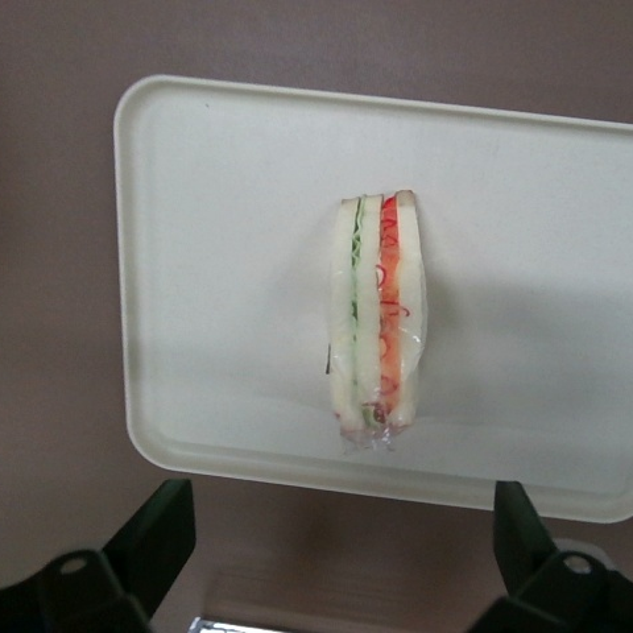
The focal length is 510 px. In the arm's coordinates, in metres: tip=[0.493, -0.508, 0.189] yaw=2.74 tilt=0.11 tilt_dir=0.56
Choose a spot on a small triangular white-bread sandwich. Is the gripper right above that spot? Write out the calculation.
Small triangular white-bread sandwich: at (376, 317)
Where the gripper would land: (376, 361)
Error right in the image ≈ 0.000 m
Error up in the image ≈ 0.024 m
Image right, in the arm's axes = (cos(yaw), sin(yaw)) = (cos(2.74), sin(2.74)) = (-0.920, 0.391)
Image up, in the arm's axes = (-sin(yaw), cos(yaw)) = (-0.391, -0.920)
Move = error right × image right + error up × image up = 0.000 × (-0.920, 0.391) + 0.024 × (-0.391, -0.920) = (-0.009, -0.022) m
Goal = tip + move = (0.493, -0.508) + (-0.009, -0.022) = (0.484, -0.530) m
Length of the move = √((-0.009)² + (-0.022)²) = 0.024 m
Lined up (within 0.02 m)? 0.024 ≥ 0.02, so no
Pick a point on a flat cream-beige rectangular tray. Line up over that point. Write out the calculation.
Flat cream-beige rectangular tray: at (569, 289)
Where the gripper would land: (376, 361)
Error right in the image ≈ 0.118 m
Error up in the image ≈ 0.028 m
Image right, in the arm's axes = (cos(yaw), sin(yaw)) = (cos(2.74), sin(2.74)) = (-0.920, 0.391)
Image up, in the arm's axes = (-sin(yaw), cos(yaw)) = (-0.391, -0.920)
Move = error right × image right + error up × image up = 0.118 × (-0.920, 0.391) + 0.028 × (-0.391, -0.920) = (-0.120, 0.020) m
Goal = tip + move = (0.493, -0.508) + (-0.120, 0.020) = (0.373, -0.488) m
Length of the move = √((-0.120)² + 0.020²) = 0.122 m
Already lined up (within 0.02 m)? 0.122 ≥ 0.02, so no
